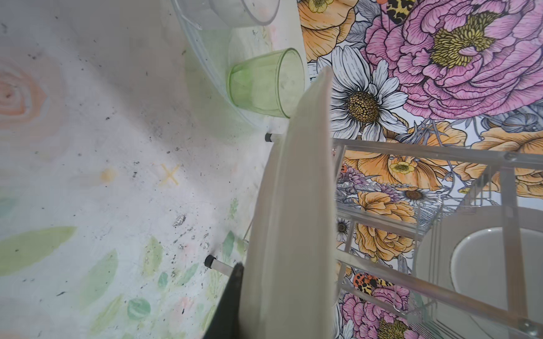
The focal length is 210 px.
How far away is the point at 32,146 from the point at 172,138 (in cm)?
11.0

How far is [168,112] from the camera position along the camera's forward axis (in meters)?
0.223

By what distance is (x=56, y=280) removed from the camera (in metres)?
0.166

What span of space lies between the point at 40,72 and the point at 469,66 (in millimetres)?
651

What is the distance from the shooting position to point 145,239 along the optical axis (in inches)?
8.94

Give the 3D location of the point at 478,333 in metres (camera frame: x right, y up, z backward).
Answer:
(0.225, -0.166, -0.252)

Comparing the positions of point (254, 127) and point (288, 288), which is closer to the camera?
point (288, 288)

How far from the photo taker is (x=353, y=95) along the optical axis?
0.582 m

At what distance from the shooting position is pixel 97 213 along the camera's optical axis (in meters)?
0.182

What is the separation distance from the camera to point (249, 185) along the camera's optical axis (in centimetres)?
38.5

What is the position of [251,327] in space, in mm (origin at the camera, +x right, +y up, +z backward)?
(-6, -45, -67)

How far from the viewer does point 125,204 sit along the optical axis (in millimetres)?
202

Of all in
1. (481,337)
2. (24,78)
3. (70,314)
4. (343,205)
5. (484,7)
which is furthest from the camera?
(343,205)

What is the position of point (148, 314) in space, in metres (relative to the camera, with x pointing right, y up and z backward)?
(-0.144, -0.158, -0.248)

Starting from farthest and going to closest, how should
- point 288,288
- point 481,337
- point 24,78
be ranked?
point 481,337, point 24,78, point 288,288

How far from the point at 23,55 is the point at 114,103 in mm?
58

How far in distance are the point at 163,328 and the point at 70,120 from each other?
0.253 metres

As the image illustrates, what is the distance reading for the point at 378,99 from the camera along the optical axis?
0.562m

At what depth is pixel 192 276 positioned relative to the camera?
0.300 metres

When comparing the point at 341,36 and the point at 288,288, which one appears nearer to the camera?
the point at 288,288

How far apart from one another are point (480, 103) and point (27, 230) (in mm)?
741

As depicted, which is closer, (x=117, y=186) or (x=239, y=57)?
(x=117, y=186)

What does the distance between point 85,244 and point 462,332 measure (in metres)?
0.400
